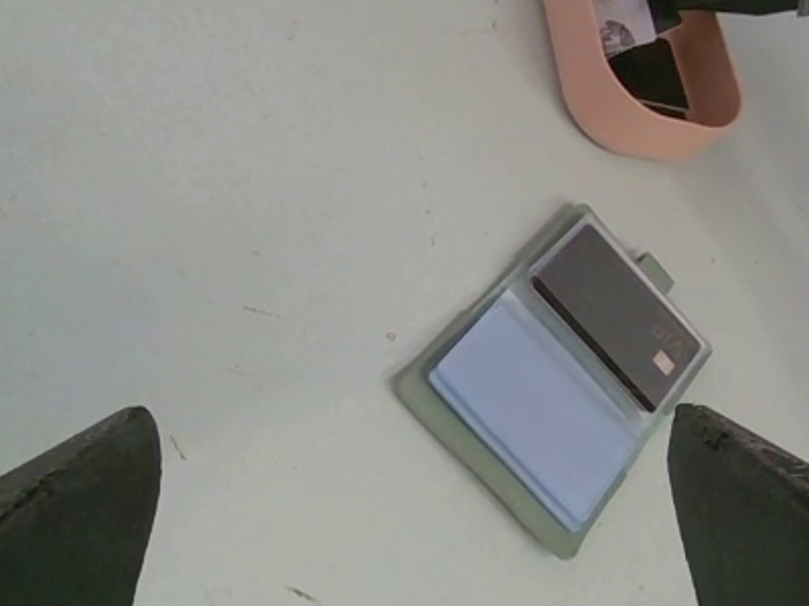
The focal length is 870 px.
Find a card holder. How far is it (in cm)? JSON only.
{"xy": [434, 390], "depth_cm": 37.3}
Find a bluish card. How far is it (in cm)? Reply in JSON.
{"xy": [542, 404], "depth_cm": 39.2}
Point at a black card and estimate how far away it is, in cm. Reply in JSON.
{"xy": [617, 315], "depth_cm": 42.7}
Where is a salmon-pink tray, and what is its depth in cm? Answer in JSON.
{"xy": [572, 35], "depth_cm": 48.2}
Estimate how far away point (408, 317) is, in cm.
39.0
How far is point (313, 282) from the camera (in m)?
0.376
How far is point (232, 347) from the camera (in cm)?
34.8
